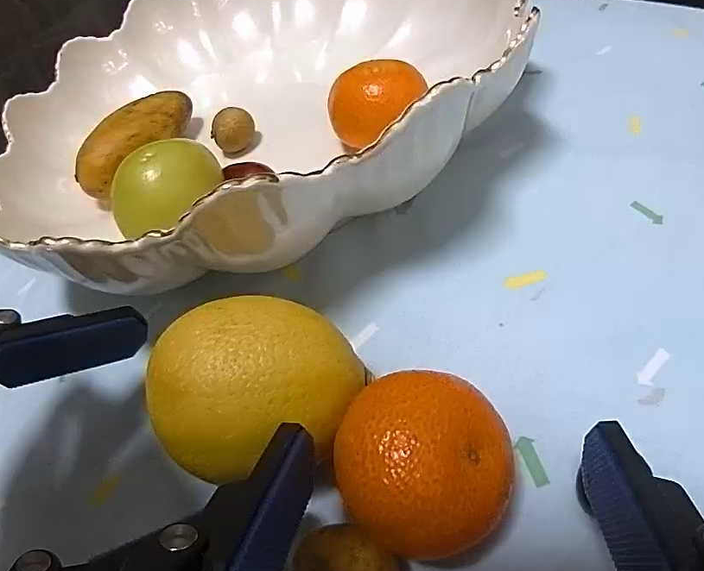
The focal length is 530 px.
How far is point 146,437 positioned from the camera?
173mm

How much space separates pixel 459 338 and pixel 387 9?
0.22 meters

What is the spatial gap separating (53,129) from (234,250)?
0.19 metres

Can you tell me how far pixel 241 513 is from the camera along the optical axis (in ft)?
0.28

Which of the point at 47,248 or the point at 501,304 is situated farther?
the point at 501,304

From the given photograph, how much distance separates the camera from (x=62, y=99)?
0.27 m

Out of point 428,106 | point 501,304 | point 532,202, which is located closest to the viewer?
point 428,106

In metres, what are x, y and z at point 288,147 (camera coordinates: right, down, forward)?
(-0.032, -0.066, 0.251)

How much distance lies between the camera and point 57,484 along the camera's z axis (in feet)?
0.55

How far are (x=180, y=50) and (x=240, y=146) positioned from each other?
12.3 centimetres

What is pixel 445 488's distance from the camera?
10.7 cm

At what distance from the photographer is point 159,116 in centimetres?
24.9

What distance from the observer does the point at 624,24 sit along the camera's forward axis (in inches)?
10.95

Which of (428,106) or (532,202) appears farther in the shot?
(532,202)

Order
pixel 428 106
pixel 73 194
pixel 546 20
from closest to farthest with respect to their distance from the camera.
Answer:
pixel 428 106 < pixel 73 194 < pixel 546 20

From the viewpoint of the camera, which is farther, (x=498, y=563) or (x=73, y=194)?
(x=73, y=194)

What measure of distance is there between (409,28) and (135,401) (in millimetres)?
238

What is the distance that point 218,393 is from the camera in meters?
0.12

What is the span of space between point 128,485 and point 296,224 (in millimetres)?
106

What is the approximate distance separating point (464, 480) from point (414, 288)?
8.9cm

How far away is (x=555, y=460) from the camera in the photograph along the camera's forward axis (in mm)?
134

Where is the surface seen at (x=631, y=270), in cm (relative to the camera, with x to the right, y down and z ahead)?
(9.6, -0.6, 16.6)

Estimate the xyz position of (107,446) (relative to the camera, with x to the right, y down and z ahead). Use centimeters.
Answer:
(-9.2, 5.7, 17.5)
